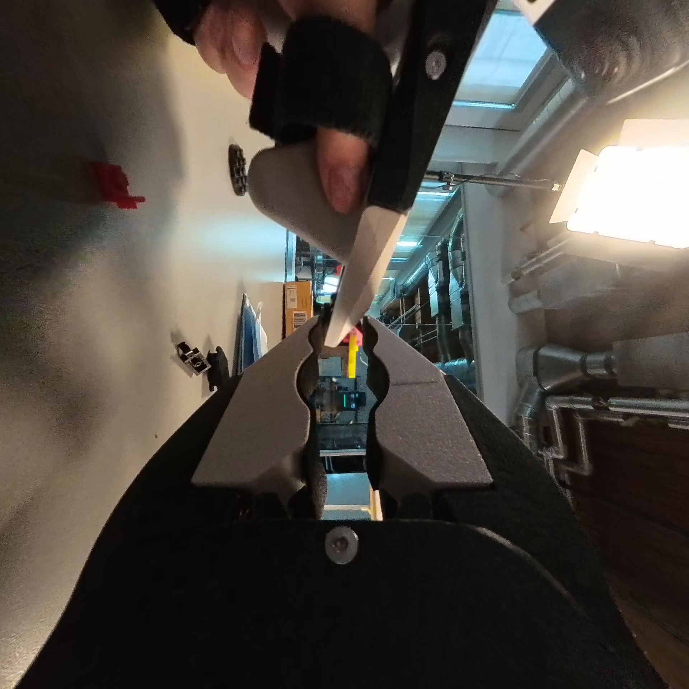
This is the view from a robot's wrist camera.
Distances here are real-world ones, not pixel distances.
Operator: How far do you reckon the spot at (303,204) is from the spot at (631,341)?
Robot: Approximately 264.8cm
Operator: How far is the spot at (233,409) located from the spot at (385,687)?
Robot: Approximately 6.4cm
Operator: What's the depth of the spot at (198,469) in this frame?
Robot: Approximately 6.7cm
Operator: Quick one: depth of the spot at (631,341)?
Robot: Approximately 192.6cm
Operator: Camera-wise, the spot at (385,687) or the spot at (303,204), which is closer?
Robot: The spot at (385,687)
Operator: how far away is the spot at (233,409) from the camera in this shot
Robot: Approximately 8.3cm
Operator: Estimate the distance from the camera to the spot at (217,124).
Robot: Approximately 17.1cm
